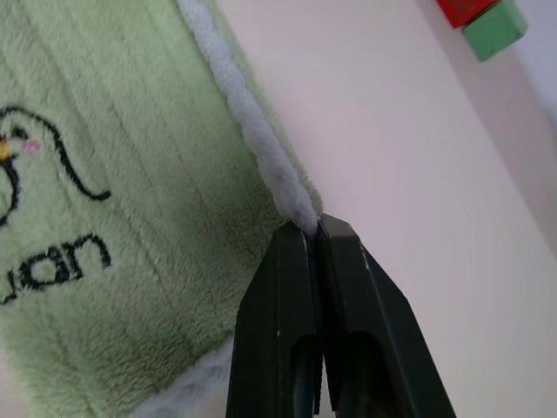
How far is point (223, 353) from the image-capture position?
0.298 feet

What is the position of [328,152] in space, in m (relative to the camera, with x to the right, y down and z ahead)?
(0.026, -0.027, 0.165)

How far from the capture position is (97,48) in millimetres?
104

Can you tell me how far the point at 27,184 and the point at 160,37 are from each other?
0.198 feet

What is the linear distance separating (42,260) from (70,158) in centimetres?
2.8

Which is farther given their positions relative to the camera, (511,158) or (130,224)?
(511,158)

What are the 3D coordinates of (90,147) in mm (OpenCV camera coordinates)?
(-52, -17, 96)

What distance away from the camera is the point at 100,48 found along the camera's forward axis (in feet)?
0.342

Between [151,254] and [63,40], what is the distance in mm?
70

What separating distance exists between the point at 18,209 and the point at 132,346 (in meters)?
0.045

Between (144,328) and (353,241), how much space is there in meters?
0.057

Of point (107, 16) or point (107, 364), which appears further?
point (107, 16)

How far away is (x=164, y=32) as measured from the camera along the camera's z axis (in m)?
0.111

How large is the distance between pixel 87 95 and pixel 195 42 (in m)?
0.038

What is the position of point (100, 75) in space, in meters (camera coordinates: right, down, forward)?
(-0.052, -0.040, 0.102)

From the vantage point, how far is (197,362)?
89 mm

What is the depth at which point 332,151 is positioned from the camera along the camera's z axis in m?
0.167

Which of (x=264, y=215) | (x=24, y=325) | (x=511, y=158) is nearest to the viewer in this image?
(x=24, y=325)

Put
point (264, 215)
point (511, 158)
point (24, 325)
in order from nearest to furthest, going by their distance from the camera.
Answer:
point (24, 325) → point (264, 215) → point (511, 158)

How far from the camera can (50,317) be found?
3.20 inches

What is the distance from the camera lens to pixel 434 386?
54 mm

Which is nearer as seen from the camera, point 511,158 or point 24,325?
point 24,325

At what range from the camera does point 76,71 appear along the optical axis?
10.0 cm
